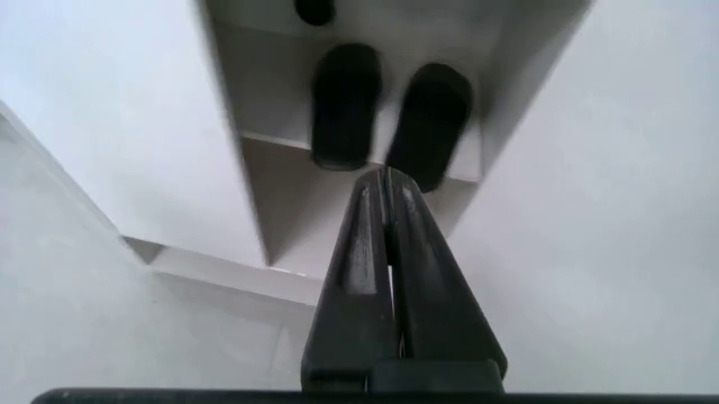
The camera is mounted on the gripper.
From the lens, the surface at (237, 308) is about 69.9 cm away.
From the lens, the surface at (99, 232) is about 79.5 cm away.
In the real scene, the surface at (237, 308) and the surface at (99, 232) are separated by 37.4 cm, point to point.
